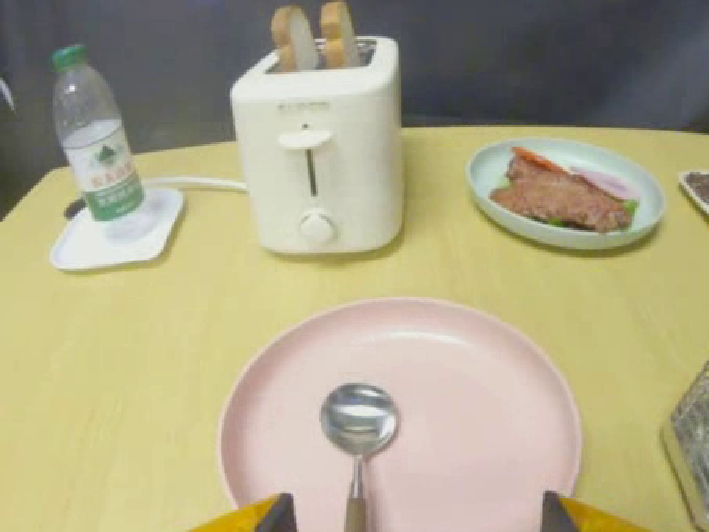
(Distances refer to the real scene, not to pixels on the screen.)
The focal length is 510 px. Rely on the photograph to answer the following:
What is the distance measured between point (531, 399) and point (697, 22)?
71.9 cm

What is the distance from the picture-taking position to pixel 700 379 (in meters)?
0.23

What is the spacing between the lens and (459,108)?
737mm

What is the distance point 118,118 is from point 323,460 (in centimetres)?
38.8

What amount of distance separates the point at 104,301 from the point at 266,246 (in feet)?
0.53

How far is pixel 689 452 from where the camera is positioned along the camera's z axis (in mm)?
226

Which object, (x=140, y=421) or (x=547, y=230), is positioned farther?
(x=547, y=230)

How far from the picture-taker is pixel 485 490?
0.818 ft

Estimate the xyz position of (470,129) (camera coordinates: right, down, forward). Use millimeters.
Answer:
(150, -214, 658)

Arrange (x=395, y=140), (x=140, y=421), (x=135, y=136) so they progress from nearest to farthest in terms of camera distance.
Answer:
(x=140, y=421) < (x=395, y=140) < (x=135, y=136)

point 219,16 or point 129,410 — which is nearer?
point 129,410

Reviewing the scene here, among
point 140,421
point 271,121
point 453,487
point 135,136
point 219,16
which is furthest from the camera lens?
point 135,136

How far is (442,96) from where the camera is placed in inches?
28.54

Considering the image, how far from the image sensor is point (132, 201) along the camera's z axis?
1.547 feet

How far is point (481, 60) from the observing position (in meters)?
0.68

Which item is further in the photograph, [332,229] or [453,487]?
[332,229]

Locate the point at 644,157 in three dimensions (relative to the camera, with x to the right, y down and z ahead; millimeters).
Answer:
(370, -172, 581)

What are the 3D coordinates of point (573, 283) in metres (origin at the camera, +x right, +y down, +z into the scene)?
(0.178, 0.015, 0.391)

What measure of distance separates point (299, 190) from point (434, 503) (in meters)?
0.27

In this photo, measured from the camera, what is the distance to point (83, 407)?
0.33 m

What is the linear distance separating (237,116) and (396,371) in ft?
0.79

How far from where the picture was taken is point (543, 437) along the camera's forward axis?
0.878ft

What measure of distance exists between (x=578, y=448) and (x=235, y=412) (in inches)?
7.76
